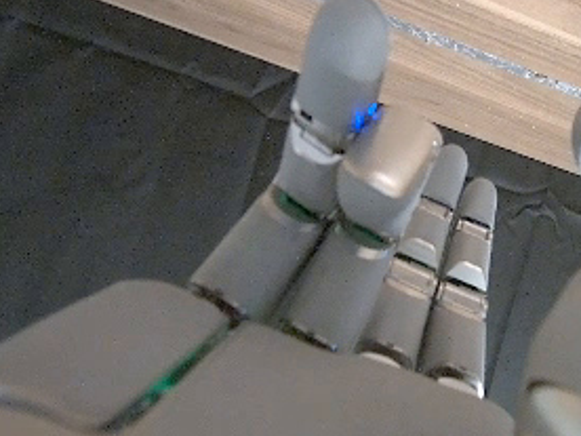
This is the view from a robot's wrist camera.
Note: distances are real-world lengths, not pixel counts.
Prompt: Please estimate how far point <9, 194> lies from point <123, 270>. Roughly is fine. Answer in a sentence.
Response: I get 0.16 metres.

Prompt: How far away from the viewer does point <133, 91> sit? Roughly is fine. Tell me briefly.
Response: Somewhere near 0.67 metres.

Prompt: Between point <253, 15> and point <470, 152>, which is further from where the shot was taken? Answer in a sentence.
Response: Point <470, 152> is farther.

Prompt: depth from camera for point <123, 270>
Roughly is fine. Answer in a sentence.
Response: It's roughly 0.66 metres from the lens.

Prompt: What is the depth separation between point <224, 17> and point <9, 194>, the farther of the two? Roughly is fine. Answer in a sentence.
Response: That's about 0.16 metres.

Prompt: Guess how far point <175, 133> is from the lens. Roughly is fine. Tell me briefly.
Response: Somewhere near 0.66 metres.

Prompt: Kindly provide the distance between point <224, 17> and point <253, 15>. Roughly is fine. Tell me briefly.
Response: Estimated: 0.05 metres.

